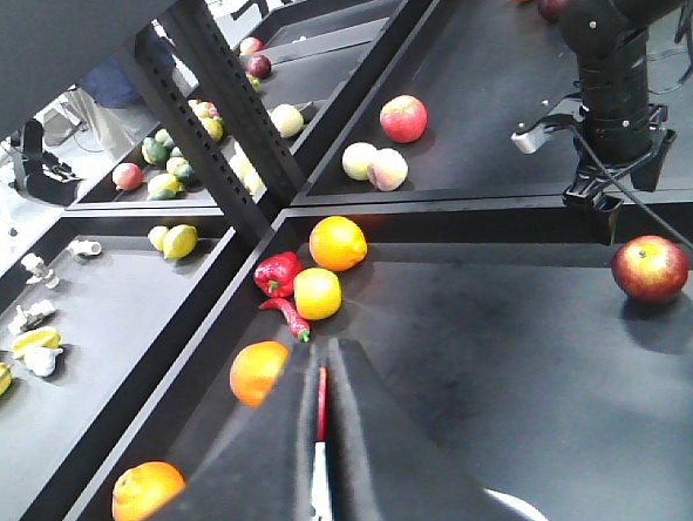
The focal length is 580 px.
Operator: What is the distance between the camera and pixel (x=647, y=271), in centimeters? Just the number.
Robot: 65.6
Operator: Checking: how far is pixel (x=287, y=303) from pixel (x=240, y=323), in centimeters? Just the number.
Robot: 9.4
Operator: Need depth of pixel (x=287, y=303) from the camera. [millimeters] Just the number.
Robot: 946
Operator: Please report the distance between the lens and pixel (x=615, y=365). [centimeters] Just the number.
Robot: 66.8
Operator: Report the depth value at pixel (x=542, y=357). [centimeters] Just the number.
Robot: 71.3
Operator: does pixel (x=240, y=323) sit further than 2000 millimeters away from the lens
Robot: Nope
